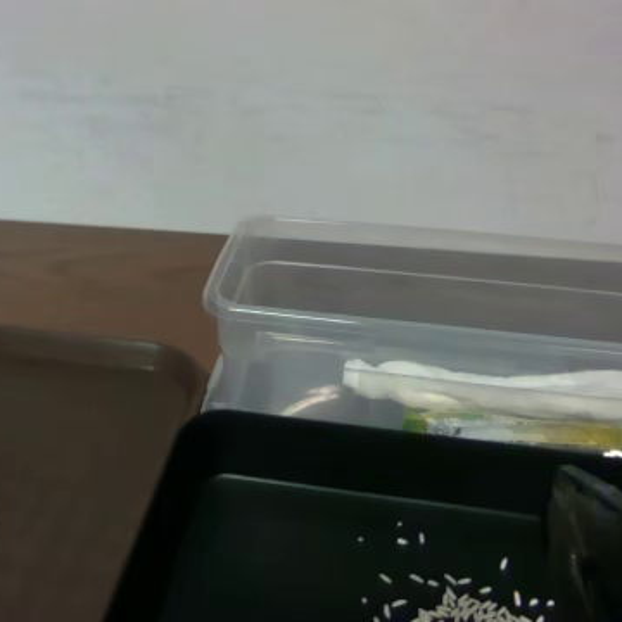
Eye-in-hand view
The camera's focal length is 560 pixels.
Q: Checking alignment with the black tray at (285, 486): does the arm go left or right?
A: right
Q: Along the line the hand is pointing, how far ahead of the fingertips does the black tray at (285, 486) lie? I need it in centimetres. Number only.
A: 17.5
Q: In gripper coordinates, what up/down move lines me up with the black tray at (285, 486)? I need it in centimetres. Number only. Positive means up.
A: -15.2
